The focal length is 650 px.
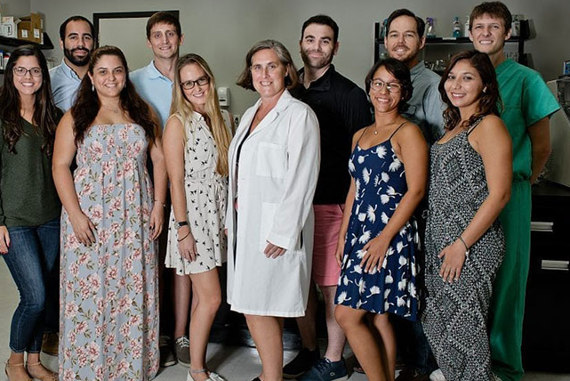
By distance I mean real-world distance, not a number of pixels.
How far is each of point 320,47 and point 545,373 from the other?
190 cm

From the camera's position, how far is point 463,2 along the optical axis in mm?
6553

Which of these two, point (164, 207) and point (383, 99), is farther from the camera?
point (164, 207)

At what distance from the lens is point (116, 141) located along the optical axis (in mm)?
2783

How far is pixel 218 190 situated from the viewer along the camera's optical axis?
9.43 ft

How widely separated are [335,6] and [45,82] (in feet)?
14.4

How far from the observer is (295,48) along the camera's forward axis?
6790 mm

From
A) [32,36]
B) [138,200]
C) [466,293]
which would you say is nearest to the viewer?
[466,293]

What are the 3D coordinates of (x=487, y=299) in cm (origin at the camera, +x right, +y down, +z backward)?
(75, 41, -244)

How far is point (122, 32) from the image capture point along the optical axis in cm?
711

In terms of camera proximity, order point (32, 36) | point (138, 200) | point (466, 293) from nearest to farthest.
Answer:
point (466, 293) < point (138, 200) < point (32, 36)

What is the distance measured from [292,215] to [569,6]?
204 inches

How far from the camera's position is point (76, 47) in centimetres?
342

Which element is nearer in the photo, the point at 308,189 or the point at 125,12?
the point at 308,189

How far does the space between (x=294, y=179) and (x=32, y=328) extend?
1.42m

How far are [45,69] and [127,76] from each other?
0.37 meters

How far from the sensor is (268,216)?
2.53 meters

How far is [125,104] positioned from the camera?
288cm

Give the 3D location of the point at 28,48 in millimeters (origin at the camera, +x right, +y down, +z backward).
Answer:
(-1128, -625, -2846)

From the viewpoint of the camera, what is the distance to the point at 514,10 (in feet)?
21.4

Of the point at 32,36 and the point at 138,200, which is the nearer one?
the point at 138,200

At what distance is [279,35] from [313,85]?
13.1 ft

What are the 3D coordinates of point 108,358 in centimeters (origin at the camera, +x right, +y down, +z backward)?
(-78, 74, -284)
